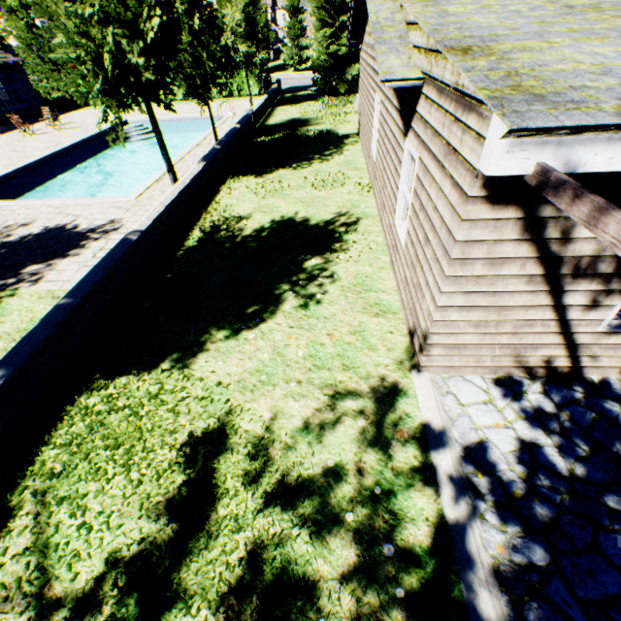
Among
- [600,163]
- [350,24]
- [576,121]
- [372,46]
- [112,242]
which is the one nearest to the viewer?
[576,121]

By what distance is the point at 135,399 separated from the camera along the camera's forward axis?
15.7 ft

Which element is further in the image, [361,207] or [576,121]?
[361,207]

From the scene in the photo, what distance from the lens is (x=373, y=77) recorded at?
9.72 meters

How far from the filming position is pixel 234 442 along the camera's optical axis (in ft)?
13.6

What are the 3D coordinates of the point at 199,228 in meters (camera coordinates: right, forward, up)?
(-3.15, 8.80, 2.32)

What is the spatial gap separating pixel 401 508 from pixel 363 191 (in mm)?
9152

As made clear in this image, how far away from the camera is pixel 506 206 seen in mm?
2982

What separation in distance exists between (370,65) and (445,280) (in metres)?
10.5

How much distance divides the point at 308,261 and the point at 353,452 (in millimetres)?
4528

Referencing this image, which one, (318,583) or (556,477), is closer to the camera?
(318,583)

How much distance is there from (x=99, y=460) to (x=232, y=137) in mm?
13873

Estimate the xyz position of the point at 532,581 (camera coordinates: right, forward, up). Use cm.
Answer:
(213, 299, -261)

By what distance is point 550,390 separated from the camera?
448 centimetres

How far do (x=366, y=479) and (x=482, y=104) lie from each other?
398 cm

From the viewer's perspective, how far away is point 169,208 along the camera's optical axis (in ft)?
27.9

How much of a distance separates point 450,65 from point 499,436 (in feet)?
14.3

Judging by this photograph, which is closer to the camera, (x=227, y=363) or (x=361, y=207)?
(x=227, y=363)

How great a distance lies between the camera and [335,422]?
170 inches

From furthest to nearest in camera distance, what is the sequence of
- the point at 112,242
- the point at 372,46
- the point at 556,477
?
the point at 372,46, the point at 112,242, the point at 556,477

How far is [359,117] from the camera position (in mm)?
14727

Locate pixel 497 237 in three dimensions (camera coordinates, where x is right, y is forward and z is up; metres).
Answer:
(1.93, 3.20, 0.76)

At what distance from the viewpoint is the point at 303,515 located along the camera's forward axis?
3504 mm
